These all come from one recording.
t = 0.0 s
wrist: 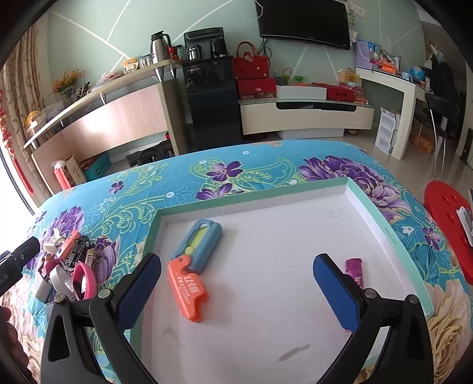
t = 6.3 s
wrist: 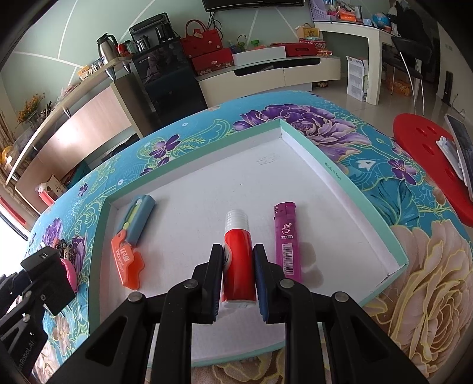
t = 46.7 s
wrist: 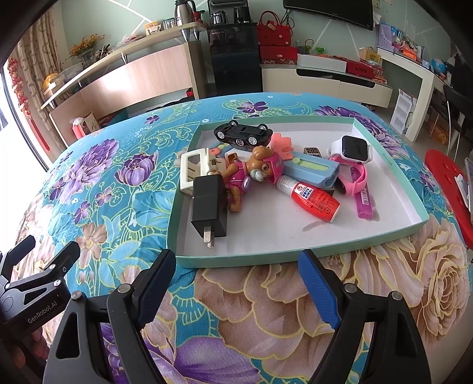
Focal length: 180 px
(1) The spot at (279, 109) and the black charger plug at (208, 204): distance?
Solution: 0.294 m
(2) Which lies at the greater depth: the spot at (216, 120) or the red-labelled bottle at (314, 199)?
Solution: the spot at (216, 120)
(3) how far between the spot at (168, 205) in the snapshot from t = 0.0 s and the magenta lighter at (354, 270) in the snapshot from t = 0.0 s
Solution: 0.279 m
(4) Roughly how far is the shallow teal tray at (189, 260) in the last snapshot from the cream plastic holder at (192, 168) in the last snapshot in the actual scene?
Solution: 0.108 m
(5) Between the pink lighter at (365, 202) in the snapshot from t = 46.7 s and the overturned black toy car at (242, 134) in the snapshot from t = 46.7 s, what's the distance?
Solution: 0.165 m
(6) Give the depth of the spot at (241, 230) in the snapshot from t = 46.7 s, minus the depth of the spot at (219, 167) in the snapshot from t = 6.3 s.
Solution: -0.054 m
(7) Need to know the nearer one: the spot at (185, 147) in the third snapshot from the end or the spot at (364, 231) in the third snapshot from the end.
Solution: the spot at (364, 231) in the third snapshot from the end
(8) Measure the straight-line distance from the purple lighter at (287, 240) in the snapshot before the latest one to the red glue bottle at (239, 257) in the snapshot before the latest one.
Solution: 0.053 m
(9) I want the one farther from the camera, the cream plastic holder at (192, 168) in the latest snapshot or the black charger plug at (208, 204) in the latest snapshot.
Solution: the cream plastic holder
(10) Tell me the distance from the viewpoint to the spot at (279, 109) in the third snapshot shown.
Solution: 0.342 m
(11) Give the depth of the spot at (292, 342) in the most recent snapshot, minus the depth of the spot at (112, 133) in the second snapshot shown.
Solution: -1.039 m
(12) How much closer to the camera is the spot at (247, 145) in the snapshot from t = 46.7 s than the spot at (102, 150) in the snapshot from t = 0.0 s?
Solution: 1.055 m
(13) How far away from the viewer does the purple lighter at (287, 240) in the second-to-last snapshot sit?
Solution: 0.142 m
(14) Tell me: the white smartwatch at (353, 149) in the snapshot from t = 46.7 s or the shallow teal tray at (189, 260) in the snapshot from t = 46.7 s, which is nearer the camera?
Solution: the shallow teal tray
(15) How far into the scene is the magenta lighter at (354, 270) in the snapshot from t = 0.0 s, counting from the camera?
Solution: 0.150 m
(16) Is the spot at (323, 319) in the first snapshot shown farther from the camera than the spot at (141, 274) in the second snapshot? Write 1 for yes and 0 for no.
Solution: 0
